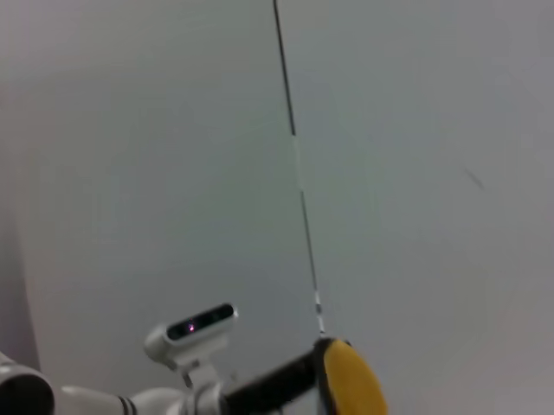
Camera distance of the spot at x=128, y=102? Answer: ~0.718m
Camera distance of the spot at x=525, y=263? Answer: ~0.775m
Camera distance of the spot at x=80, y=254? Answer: ~0.729m
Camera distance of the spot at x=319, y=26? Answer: ~0.730m
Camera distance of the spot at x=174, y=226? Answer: ~0.738m
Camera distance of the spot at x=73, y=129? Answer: ~0.713m
